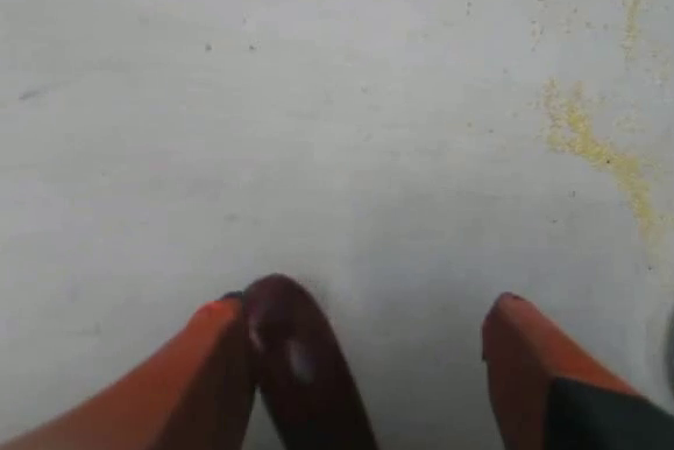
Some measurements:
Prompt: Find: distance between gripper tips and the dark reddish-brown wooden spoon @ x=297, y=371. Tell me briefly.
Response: approx 1.8 centimetres

